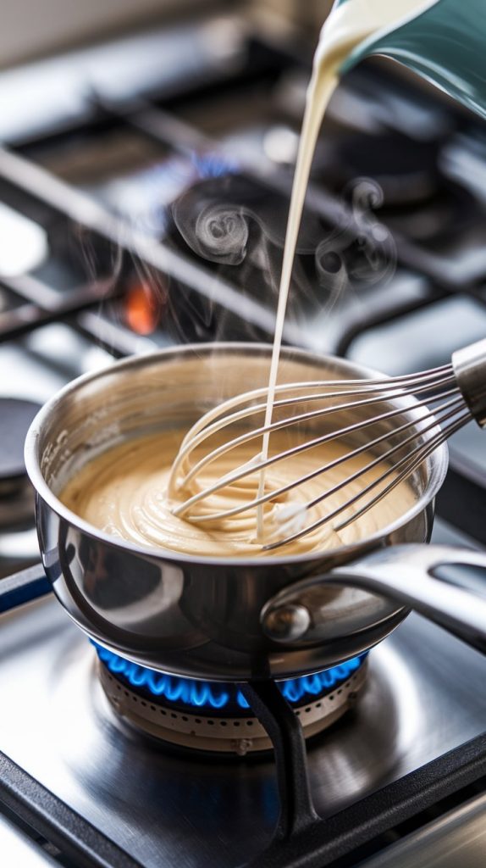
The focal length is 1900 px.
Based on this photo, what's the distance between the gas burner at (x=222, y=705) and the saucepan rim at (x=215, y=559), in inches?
~3.6 in
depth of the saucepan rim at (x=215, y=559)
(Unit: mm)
~661 mm
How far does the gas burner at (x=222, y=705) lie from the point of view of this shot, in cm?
~73.0 cm
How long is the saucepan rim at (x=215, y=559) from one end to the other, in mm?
~155 mm
